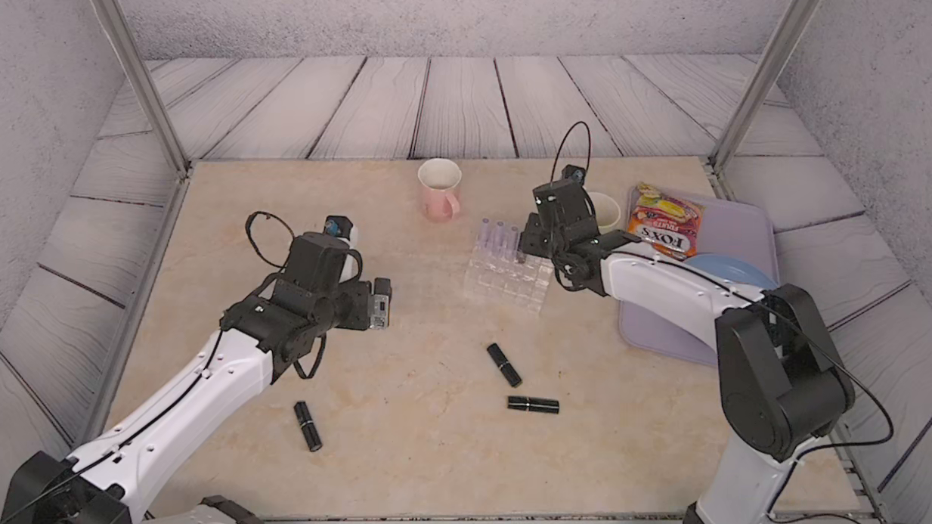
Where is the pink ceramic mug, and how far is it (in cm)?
(441, 178), 108.6 cm
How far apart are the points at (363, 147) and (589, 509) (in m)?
0.794
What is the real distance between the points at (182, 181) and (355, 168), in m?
0.384
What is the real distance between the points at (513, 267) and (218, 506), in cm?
59.2
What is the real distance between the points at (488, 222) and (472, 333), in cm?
19.2
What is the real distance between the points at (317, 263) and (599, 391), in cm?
53.9
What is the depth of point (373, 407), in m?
0.893
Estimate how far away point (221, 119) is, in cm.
119.0
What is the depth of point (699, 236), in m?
1.089
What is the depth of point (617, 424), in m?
0.871
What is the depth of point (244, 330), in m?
0.568
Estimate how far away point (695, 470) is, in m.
0.830
